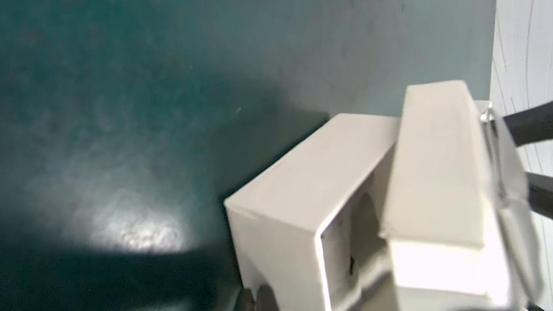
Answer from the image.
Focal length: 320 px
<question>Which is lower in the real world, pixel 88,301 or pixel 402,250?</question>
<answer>pixel 88,301</answer>
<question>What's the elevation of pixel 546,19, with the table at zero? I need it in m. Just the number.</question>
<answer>0.059</answer>
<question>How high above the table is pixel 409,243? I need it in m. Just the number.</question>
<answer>0.047</answer>
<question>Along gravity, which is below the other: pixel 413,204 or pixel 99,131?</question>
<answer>pixel 99,131</answer>
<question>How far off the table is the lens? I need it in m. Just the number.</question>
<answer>0.068</answer>
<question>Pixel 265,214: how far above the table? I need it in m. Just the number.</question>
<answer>0.015</answer>
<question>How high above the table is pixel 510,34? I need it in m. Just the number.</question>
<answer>0.017</answer>
